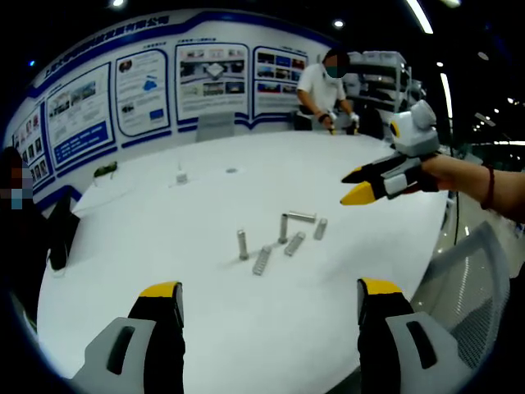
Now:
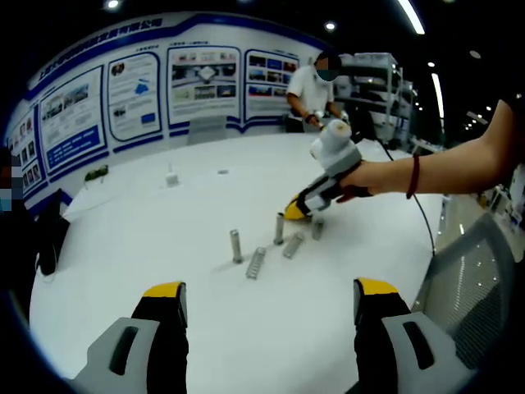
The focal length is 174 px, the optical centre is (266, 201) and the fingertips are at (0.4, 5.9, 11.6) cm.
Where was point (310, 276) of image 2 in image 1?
[311, 274]
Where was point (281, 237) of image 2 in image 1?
[285, 236]
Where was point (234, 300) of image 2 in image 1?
[239, 294]
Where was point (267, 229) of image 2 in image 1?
[272, 228]
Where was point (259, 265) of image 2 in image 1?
[264, 263]
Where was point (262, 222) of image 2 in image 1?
[268, 222]
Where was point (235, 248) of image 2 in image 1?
[241, 246]
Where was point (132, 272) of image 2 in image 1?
[140, 269]
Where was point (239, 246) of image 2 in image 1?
[245, 244]
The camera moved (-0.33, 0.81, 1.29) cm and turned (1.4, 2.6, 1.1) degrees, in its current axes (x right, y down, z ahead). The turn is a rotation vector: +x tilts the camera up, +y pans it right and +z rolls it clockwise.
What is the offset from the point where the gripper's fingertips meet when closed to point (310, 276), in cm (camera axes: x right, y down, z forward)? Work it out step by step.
In image 1: (311, 274)
Lens distortion: small
Without the rotation = (311, 274) rotated by (-1.4, -2.6, -1.1) degrees = (305, 277)
Shift in x = 305 - 310 = -5 px, too small to triangulate
Estimated depth ≈ 22.9 cm
Right of the camera ≈ 6.3 cm
Down from the camera ≈ 10.8 cm
Offset = (right, down, depth) - fingertips = (6.3, 10.8, 22.9) - (0.4, 5.9, 11.6) = (5.9, 4.9, 11.3) cm
If I closed now, would that point be between the fingertips? no
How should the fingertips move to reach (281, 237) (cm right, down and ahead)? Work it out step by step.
In image 1: (285, 236)
Lens distortion: small
Without the rotation = (285, 236) rotated by (-1.4, -2.6, -1.1) degrees = (278, 240)
Shift in x = 278 - 281 = -3 px, too small to triangulate
Estimated depth ≈ 28.0 cm
Right of the camera ≈ 2.5 cm
Down from the camera ≈ 6.0 cm
Offset = (right, down, depth) - fingertips = (2.5, 6.0, 28.0) - (0.4, 5.9, 11.6) = (2.1, 0.1, 16.4) cm
If I closed now, would that point be between the fingertips? no
